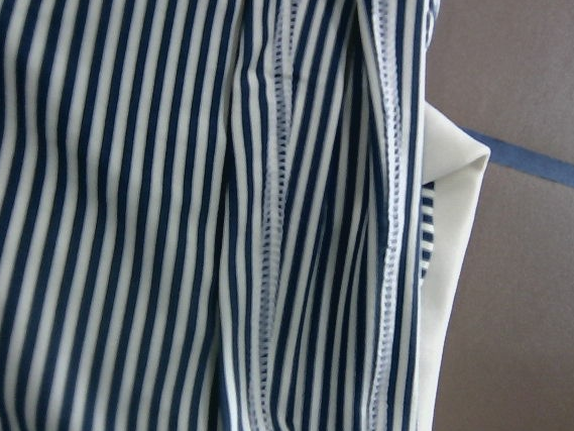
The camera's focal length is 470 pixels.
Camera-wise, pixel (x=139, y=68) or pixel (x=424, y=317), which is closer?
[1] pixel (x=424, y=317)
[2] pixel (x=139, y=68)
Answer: 2
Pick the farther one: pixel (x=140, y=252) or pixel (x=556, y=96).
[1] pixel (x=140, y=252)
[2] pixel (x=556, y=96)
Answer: 2
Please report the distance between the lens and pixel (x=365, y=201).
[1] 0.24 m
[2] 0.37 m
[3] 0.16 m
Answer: 3
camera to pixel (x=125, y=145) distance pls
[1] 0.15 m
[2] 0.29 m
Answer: 1
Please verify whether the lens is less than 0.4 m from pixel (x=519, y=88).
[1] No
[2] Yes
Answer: 2
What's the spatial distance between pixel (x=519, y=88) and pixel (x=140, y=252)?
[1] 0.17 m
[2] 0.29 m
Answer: 1
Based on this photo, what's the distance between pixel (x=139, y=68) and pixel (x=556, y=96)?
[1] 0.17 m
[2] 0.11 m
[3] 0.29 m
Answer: 1
